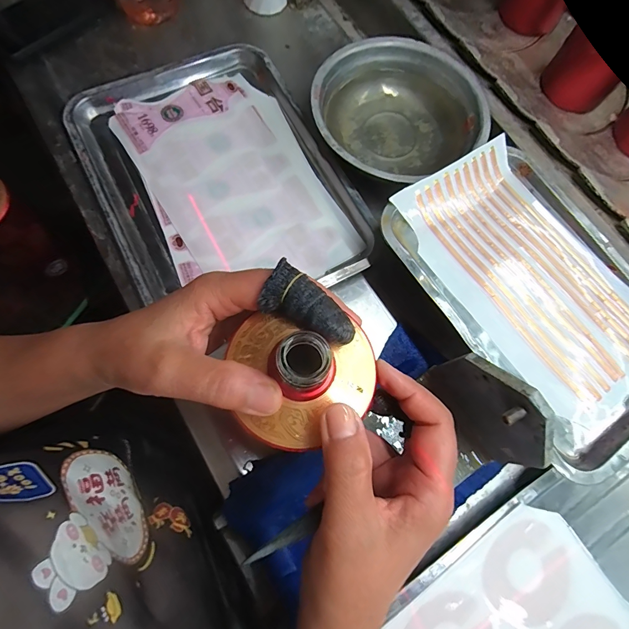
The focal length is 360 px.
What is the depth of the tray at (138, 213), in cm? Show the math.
Edges: (239, 44), (327, 286)
Real size ~ 29.8 cm
Size in pixels = sqrt((327 - 239)**2 + (286 - 44)**2) = 258 px
Depth = focal length * real size / size in pixels = 360 * 29.8 / 258 = 41.6 cm
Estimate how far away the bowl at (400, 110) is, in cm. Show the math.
Edges: (311, 109), (489, 110)
Real size ~ 20.5 cm
Size in pixels = sqrt((489 - 311)**2 + (110 - 109)**2) = 178 px
Depth = focal length * real size / size in pixels = 360 * 20.5 / 178 = 41.5 cm
